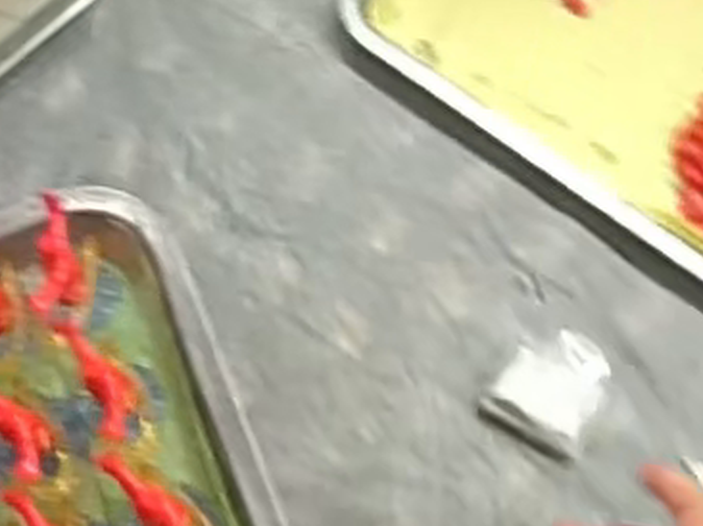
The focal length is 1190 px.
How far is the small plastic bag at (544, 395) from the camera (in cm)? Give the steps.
Opposite edges: (577, 333), (521, 440)
True span ~ 5.7 cm
Span in pixels = sqrt((577 - 521)**2 + (440 - 333)**2) = 121 px
Depth = focal length * true span / span in pixels = 1190 * 5.7 / 121 = 56.1 cm
